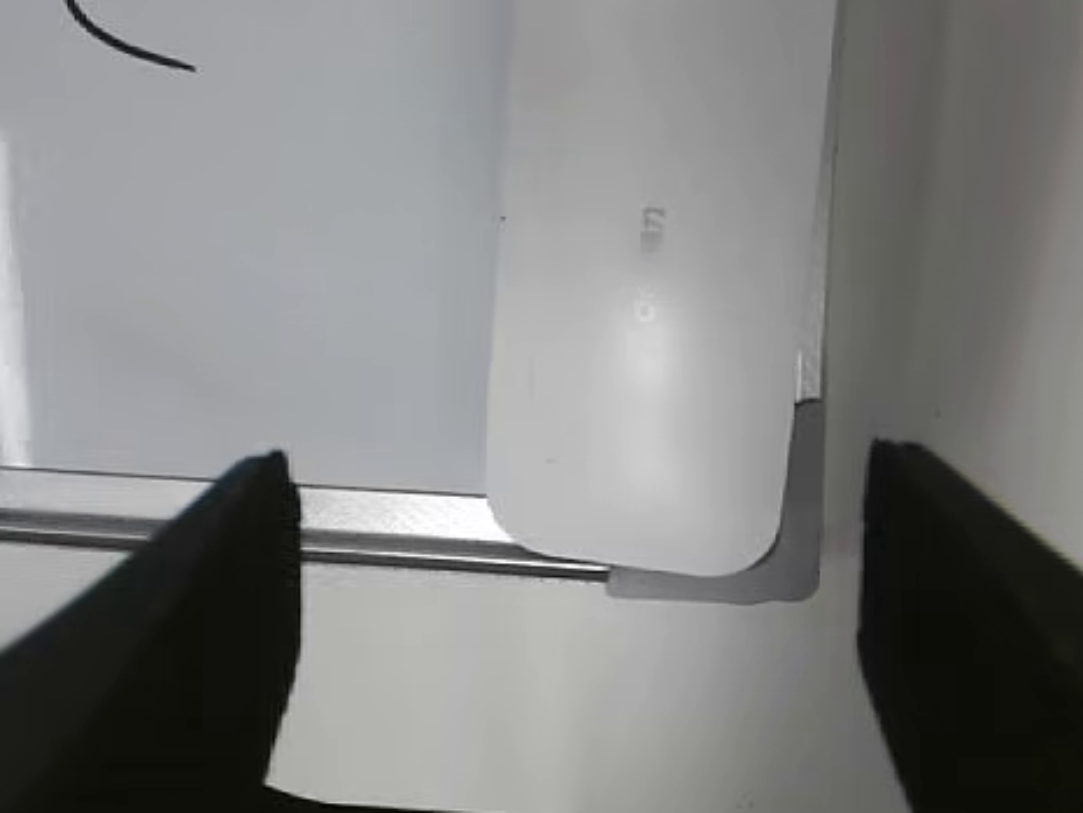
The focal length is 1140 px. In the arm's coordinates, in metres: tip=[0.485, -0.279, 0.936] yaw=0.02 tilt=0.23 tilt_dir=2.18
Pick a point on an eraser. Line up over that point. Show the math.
Eraser: pixel (655, 236)
Where the gripper would land: (637, 277)
Gap right in the image ≈ 0.004 m
Gap up in the image ≈ 0.008 m
Image right, in the arm's axes = (cos(yaw), sin(yaw)) = (cos(0.02), sin(0.02)) = (1.000, 0.020)
Image up, in the arm's axes = (-sin(yaw), cos(yaw)) = (-0.020, 1.000)
Move = gap right · image right + gap up · image up = 0.004 · (1.000, 0.020) + 0.008 · (-0.020, 1.000) = (0.004, 0.008) m
New position = tip + move = (0.485, -0.279) + (0.004, 0.008) = (0.489, -0.271) m
Length of the move = √(0.004² + 0.008²) = 0.009 m
Already lined up (within 0.02 m)? 0.009 < 0.02, so yes
